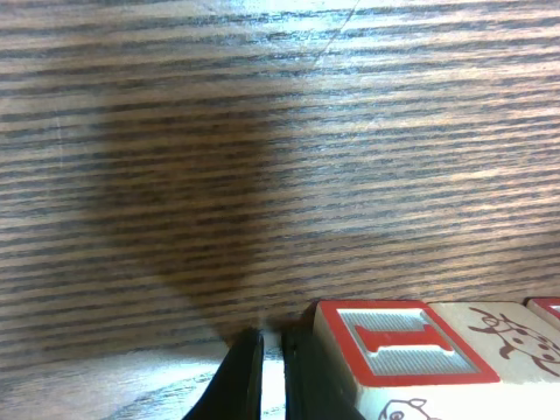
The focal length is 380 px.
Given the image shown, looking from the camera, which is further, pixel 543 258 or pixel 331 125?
pixel 543 258

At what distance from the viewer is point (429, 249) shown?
9.6cm

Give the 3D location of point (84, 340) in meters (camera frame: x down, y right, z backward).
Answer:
(0.031, -0.046, -0.088)

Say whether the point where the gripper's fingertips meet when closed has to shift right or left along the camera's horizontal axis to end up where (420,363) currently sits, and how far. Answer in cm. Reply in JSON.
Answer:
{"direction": "right", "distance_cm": 3.2}

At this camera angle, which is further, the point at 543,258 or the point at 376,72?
the point at 543,258

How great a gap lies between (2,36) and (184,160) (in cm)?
3.9

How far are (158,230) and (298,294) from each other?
1.45 inches

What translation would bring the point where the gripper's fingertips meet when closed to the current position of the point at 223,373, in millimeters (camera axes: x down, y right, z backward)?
(-4, -6, 27)

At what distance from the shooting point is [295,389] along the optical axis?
0.067 meters

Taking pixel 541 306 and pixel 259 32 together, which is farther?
pixel 541 306

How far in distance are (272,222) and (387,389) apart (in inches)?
1.60

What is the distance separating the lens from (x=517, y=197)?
95 millimetres

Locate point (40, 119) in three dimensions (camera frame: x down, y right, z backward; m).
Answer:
(-0.018, -0.047, -0.072)

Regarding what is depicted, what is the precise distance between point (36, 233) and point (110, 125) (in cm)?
2.9

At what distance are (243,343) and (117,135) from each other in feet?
0.165

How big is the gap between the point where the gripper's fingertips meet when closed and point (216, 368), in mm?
14

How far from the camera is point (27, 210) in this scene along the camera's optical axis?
7.7 cm

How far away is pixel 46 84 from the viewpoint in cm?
7.0

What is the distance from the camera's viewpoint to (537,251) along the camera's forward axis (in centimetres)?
10.1

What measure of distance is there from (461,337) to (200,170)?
0.227 feet

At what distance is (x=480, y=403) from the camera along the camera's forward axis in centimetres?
7.2

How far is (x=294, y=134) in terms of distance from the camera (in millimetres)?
81

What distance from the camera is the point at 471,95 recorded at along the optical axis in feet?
0.279

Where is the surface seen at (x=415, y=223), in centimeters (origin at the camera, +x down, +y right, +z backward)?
(0.3, 3.3, -9.3)
